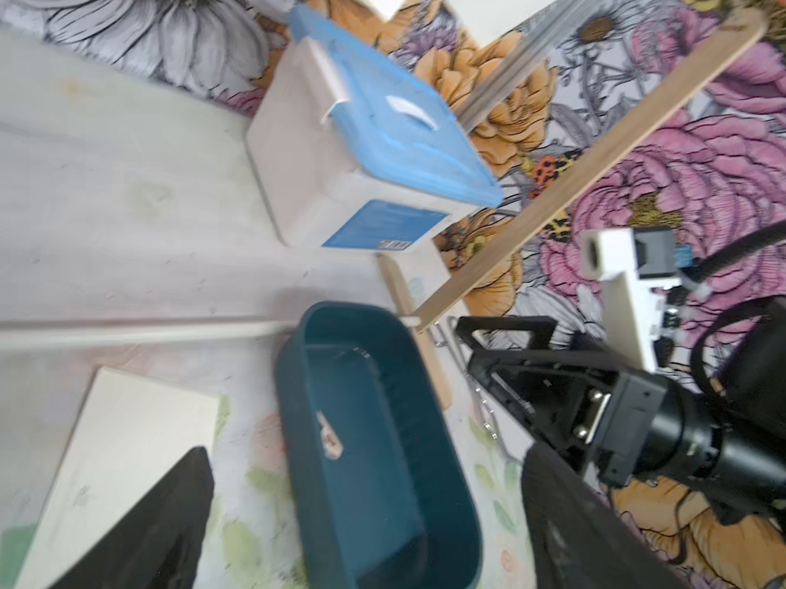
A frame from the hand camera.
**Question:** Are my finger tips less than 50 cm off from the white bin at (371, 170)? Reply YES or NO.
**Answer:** YES.

